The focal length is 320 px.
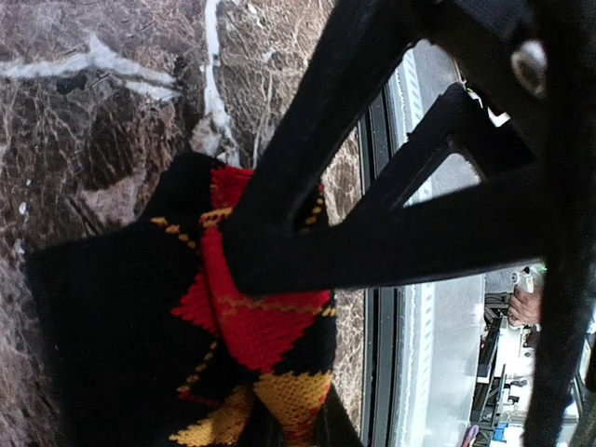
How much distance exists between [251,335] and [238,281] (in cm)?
1.3

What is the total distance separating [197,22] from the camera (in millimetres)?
92

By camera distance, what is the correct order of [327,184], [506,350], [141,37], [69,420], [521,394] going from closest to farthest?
[69,420], [141,37], [327,184], [506,350], [521,394]

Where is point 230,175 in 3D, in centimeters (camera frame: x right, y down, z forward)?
(-1.7, -1.4, 8.7)

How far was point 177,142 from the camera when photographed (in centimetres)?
8.7

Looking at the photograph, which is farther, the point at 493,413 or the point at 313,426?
the point at 493,413

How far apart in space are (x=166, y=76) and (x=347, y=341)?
13.9 centimetres

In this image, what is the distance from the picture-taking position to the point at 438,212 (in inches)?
2.05

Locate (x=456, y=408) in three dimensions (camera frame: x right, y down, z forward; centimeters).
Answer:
(26.0, 28.6, 39.5)

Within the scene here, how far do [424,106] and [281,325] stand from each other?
0.276 metres

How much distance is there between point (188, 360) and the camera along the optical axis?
70 millimetres

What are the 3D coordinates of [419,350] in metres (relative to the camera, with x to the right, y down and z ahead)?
(0.103, 0.100, 0.227)

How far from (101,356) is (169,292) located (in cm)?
2.3

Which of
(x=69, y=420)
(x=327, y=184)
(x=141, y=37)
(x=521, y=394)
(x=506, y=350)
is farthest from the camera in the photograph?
(x=521, y=394)

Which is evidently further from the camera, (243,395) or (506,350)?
(506,350)

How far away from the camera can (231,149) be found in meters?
0.102

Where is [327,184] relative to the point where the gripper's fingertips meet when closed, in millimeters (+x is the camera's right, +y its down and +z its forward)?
(14, -72, 51)

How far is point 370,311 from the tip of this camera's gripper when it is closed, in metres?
0.088

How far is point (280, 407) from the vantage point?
6.7 centimetres

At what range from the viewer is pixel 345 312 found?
151mm

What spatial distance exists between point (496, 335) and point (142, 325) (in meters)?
0.869

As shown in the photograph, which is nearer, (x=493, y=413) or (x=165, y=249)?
(x=165, y=249)

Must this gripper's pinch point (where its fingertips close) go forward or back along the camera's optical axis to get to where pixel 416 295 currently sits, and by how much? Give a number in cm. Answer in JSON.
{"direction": "forward", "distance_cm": 12.8}

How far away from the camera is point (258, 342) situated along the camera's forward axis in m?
0.069

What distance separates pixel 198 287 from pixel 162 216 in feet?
0.071

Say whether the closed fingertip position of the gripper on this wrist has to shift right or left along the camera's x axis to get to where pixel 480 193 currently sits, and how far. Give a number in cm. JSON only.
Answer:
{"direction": "right", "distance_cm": 2.9}

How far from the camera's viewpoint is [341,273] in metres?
0.061
